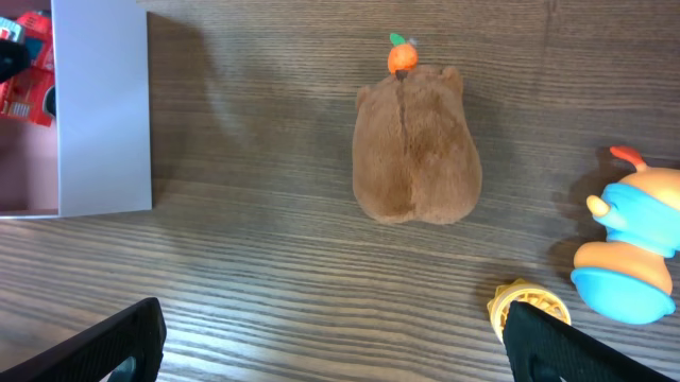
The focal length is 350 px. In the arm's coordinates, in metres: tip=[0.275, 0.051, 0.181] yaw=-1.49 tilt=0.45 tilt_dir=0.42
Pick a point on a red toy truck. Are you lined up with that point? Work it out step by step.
Red toy truck: pixel (27, 91)
Spot straight below the gripper: (375, 230)
Error right in the image ≈ -0.317 m
Error up in the image ≈ 0.123 m
Image right, in the arm's axes = (cos(yaw), sin(yaw)) = (cos(-1.49), sin(-1.49)) = (0.081, -0.997)
Image up, in the arm's axes = (-sin(yaw), cos(yaw)) = (0.997, 0.081)
Move = error right × image right + error up × image up = -0.317 × (0.081, -0.997) + 0.123 × (0.997, 0.081) = (0.097, 0.326) m
New position = tip + move = (0.275, 0.051) + (0.097, 0.326) = (0.372, 0.377) m
Distance to move = √(0.097² + 0.326²) = 0.340 m
Lined up (within 0.02 m)? 0.340 ≥ 0.02, so no
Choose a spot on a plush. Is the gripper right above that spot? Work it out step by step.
Plush: pixel (417, 165)
Spot straight below the gripper: (375, 230)
Error right in the image ≈ 0.028 m
Error up in the image ≈ 0.049 m
Image right, in the arm's axes = (cos(yaw), sin(yaw)) = (cos(-1.49), sin(-1.49)) = (0.081, -0.997)
Image up, in the arm's axes = (-sin(yaw), cos(yaw)) = (0.997, 0.081)
Move = error right × image right + error up × image up = 0.028 × (0.081, -0.997) + 0.049 × (0.997, 0.081) = (0.051, -0.024) m
New position = tip + move = (0.275, 0.051) + (0.051, -0.024) = (0.326, 0.027) m
Distance to move = √(0.051² + (-0.024)²) = 0.056 m
Lined up (within 0.02 m)? 0.056 ≥ 0.02, so no
